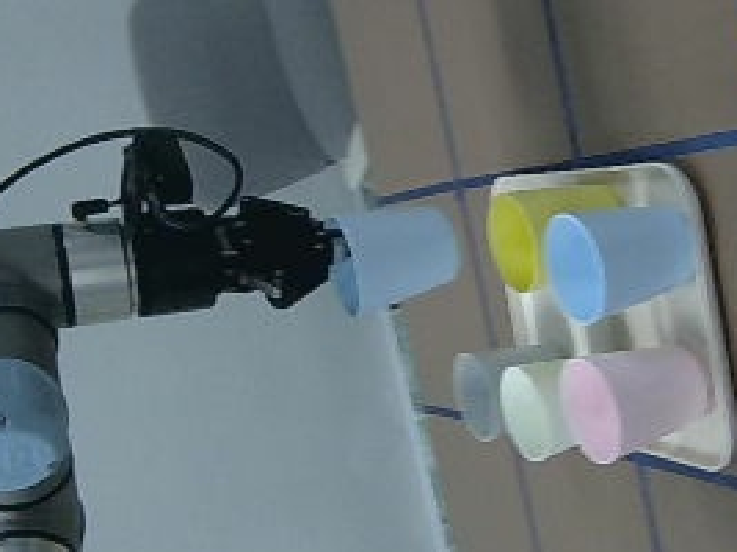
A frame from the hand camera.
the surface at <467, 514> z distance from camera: 1.41 m.
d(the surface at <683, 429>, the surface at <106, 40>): 1.76 m.
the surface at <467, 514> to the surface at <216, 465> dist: 1.06 m.
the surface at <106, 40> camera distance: 2.43 m.
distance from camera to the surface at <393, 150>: 1.36 m.
